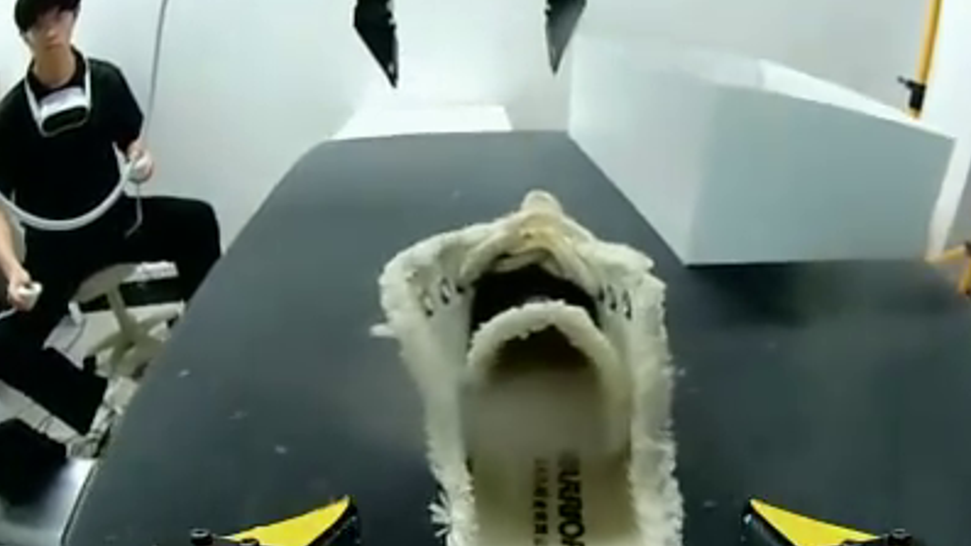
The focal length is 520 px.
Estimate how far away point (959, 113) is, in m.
1.441
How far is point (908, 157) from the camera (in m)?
0.363
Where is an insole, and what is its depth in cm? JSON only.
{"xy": [556, 510], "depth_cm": 17.2}
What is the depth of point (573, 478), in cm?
18.1
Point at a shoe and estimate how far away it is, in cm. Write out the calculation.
Position in the image: (529, 324)
Endpoints: (439, 480), (670, 438)
Size in the image = sqrt((670 - 439)^2 + (480 - 438)^2) = 235 px
Real size ≈ 6.9 cm
Distance = focal length * real size / size in the image = 520 * 6.9 / 235 = 15.3 cm
